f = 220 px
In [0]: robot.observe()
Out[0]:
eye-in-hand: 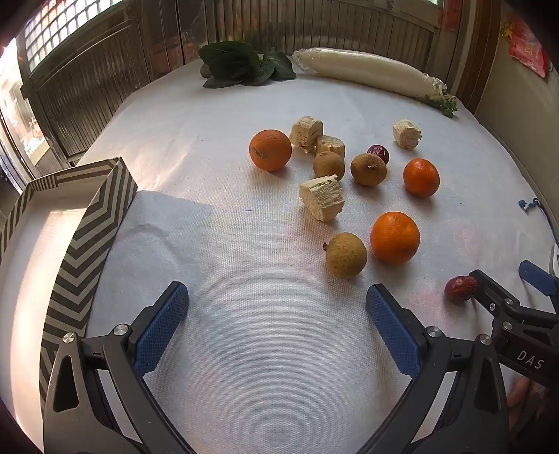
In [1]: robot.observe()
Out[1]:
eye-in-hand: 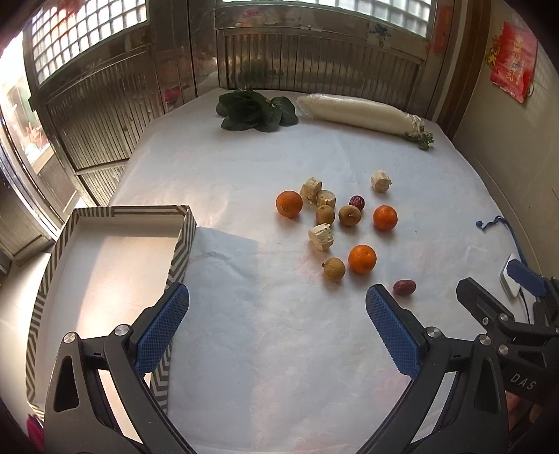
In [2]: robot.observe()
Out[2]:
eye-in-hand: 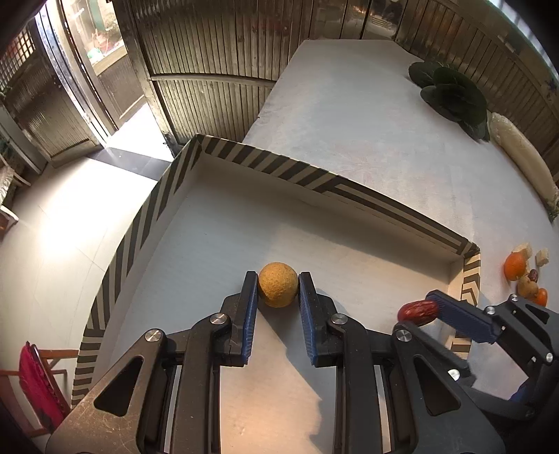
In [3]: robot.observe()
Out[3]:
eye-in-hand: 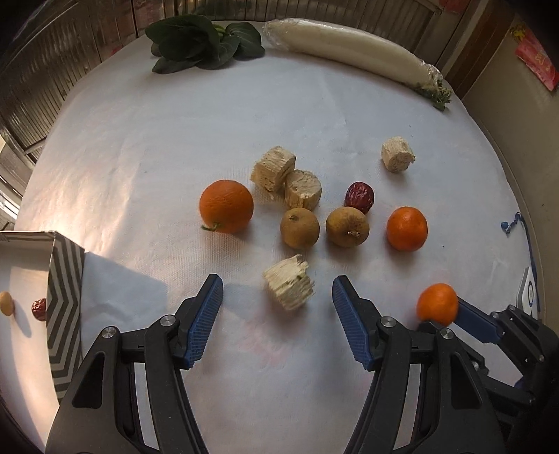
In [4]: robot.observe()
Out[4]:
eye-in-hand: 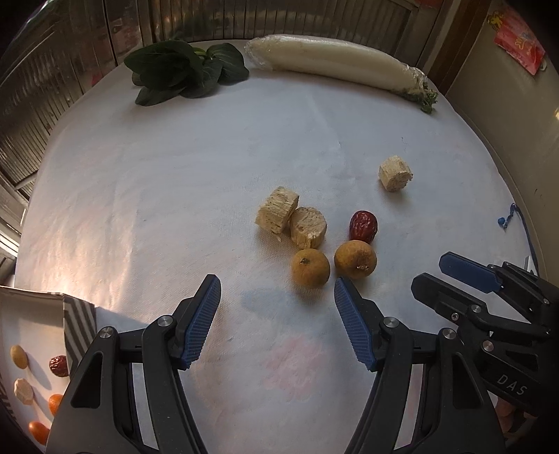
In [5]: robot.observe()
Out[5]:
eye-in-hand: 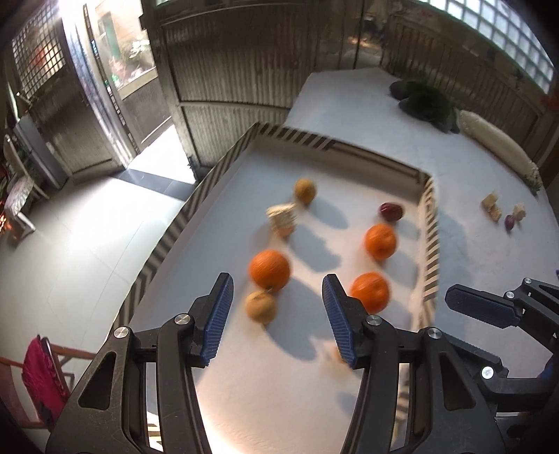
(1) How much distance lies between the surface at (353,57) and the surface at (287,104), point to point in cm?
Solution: About 30.8cm.
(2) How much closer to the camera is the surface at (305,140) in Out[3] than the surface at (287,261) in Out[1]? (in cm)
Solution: 6.0cm.
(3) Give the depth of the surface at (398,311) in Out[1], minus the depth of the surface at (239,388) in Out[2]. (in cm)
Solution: -2.3cm.
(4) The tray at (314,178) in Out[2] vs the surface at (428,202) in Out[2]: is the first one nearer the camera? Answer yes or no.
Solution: Yes.
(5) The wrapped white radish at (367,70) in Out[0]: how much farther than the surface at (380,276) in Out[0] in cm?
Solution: About 16.7cm.
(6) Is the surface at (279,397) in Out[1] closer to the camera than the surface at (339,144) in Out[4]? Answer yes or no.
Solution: Yes.
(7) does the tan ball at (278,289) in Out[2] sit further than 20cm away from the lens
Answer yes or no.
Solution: No.
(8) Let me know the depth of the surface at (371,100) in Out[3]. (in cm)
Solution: About 21.9cm.
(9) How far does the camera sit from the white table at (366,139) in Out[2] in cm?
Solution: About 18.1cm.
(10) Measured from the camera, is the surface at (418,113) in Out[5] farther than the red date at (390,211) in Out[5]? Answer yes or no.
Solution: Yes.
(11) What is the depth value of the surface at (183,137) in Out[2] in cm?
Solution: About 94.6cm.
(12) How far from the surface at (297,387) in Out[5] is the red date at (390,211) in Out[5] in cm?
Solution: About 18.1cm.
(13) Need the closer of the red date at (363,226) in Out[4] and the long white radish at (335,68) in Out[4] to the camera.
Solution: The red date.
